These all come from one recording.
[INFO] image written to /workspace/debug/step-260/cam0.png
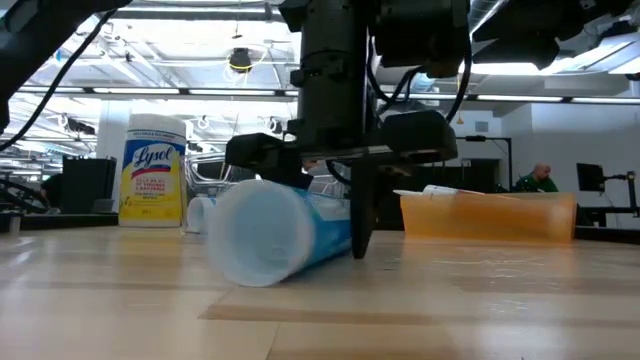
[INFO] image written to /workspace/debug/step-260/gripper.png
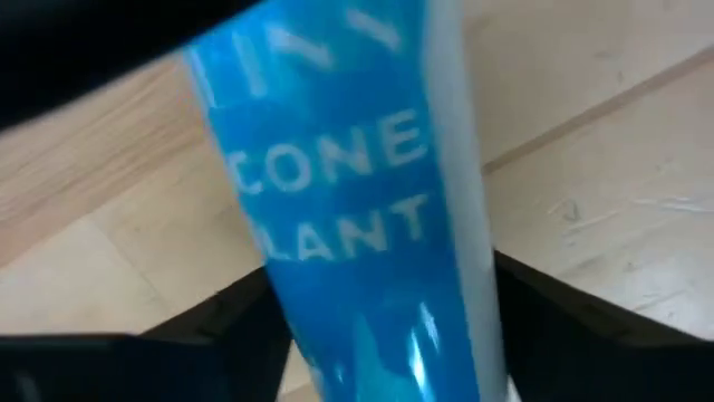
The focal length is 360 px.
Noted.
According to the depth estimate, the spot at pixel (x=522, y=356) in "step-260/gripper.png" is 0.082 m from the camera.
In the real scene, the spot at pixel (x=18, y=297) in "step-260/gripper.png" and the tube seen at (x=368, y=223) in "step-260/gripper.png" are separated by 0.124 m, point to point.
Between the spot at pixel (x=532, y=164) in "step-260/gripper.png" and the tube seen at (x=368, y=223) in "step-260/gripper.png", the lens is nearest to the tube seen at (x=368, y=223) in "step-260/gripper.png".
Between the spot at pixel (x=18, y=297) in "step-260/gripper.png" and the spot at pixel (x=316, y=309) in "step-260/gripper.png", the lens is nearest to the spot at pixel (x=316, y=309) in "step-260/gripper.png".
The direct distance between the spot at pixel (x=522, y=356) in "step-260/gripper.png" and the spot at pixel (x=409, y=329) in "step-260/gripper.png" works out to 0.035 m.
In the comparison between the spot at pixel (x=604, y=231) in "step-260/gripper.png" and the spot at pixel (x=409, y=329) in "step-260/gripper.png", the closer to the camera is the spot at pixel (x=409, y=329) in "step-260/gripper.png".
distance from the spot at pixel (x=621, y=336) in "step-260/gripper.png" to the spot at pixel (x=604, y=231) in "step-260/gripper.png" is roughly 0.045 m
